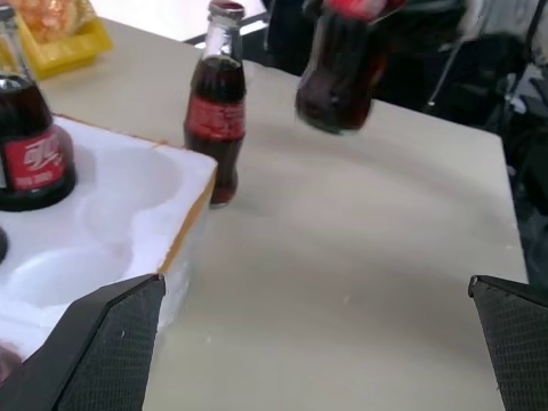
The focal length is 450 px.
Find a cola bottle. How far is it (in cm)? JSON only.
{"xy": [344, 71], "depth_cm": 28.4}
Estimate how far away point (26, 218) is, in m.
0.286
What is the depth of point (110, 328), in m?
0.073
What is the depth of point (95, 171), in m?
0.313
